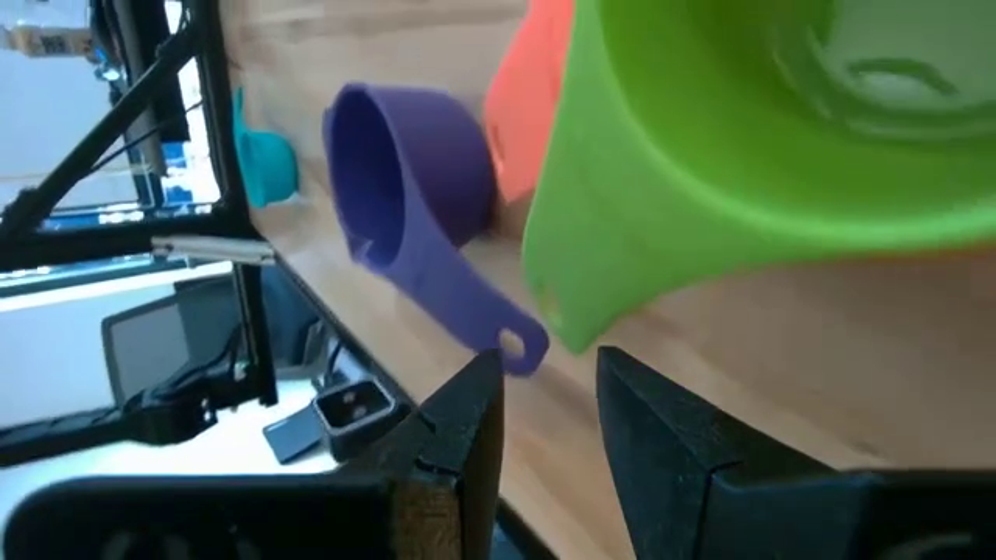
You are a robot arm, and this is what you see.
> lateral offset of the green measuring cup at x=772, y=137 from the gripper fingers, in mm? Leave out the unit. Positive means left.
-36
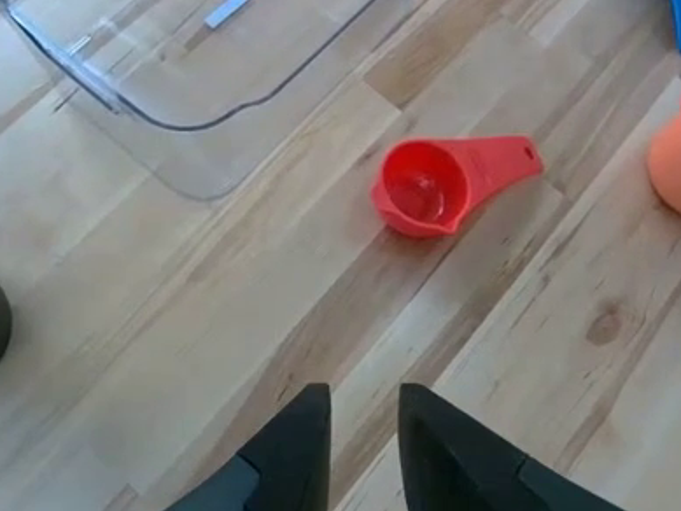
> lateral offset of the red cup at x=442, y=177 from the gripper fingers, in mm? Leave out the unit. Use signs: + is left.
-69
